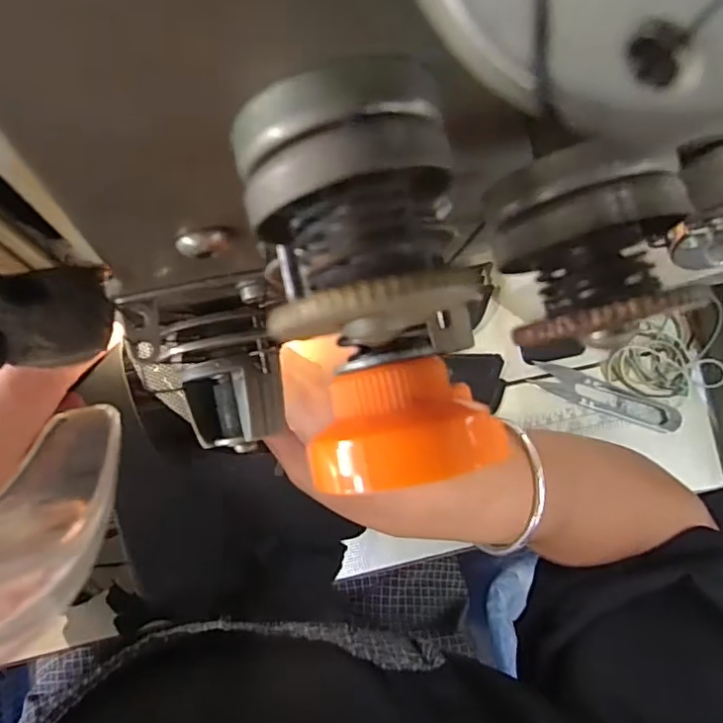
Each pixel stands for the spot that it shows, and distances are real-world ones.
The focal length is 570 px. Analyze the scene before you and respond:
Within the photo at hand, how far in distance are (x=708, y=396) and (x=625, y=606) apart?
253 mm

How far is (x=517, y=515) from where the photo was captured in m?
0.265

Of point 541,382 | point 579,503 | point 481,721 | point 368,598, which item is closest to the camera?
point 481,721

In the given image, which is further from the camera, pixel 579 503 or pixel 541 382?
pixel 541 382

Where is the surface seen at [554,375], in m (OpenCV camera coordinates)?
(0.148, 0.013, 0.473)

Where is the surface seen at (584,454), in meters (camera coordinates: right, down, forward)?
(0.117, 0.051, 0.323)

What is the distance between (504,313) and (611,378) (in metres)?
0.100

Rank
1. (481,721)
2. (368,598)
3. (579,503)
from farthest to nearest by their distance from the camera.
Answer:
(368,598) > (579,503) > (481,721)

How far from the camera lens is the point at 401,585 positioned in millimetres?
556

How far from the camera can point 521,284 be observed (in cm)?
43.9

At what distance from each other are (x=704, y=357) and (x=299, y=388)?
408 mm

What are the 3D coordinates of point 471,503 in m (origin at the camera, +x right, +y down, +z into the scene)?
(0.044, 0.060, 0.244)

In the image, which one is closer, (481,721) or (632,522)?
(481,721)

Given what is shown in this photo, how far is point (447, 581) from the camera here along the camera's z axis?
22.81 inches

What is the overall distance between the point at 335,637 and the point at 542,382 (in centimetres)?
26.0

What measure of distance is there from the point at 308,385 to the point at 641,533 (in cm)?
22.0

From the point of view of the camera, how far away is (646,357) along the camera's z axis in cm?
48.8

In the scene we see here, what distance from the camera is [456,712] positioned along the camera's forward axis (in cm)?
27.2

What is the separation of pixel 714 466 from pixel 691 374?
73 millimetres

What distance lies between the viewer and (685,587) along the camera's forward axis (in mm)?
291

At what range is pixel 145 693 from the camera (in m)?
0.282

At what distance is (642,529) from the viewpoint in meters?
0.323

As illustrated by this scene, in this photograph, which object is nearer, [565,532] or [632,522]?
[565,532]
